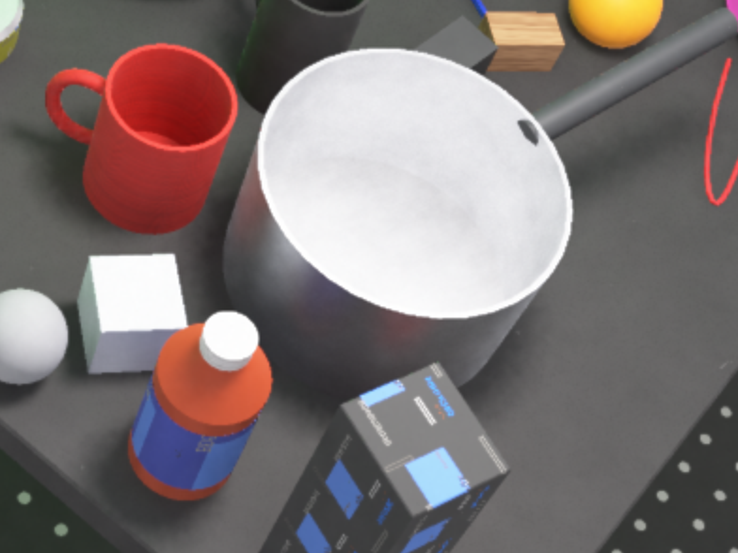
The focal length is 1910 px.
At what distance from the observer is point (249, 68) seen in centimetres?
129.3

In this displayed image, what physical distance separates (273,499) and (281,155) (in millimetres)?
241

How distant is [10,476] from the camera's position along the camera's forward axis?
2.08 m

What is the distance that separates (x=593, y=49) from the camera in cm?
143.0

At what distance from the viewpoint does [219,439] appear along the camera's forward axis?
42.28 inches

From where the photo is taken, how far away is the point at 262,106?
51.35 inches

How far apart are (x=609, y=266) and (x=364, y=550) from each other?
1.288 feet

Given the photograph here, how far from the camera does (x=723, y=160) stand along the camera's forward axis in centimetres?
140.5

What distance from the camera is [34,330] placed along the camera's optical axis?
1107 millimetres

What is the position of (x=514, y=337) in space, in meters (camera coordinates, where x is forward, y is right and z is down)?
(1.268, 0.096, 0.040)

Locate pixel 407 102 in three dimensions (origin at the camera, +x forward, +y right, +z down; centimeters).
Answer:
(126.0, 2.5, -11.5)

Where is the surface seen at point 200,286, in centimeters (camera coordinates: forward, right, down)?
(122.1, -10.8, 0.7)

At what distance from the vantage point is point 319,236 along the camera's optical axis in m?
1.26

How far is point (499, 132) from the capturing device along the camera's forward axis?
4.087 ft

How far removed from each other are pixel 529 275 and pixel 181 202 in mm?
228
